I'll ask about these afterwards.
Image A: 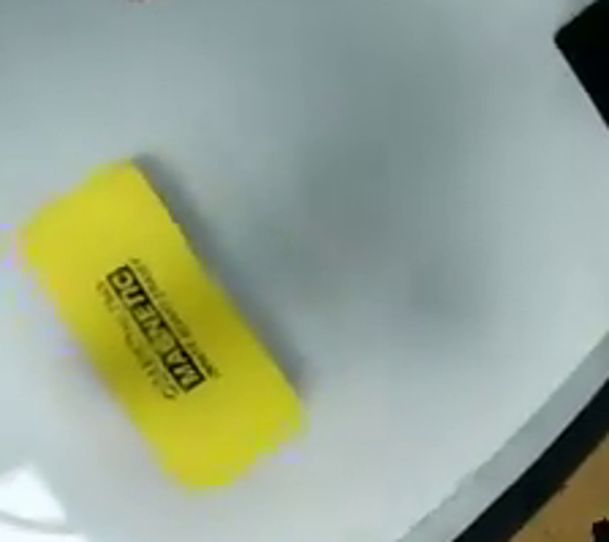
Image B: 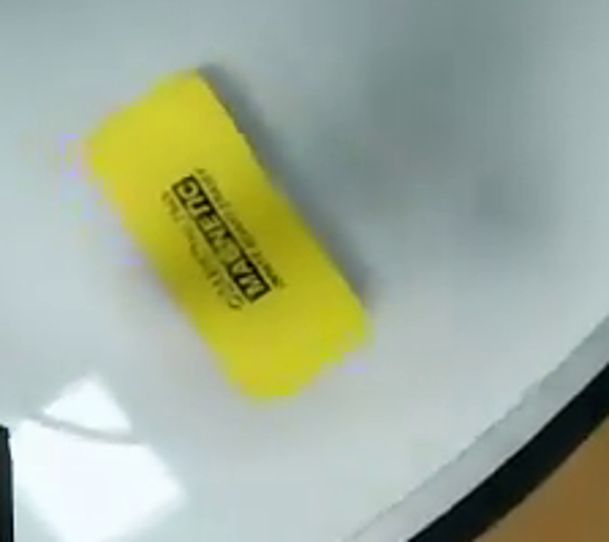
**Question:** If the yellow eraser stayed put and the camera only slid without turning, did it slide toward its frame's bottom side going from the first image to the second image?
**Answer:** Yes

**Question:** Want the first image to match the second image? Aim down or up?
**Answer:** Down

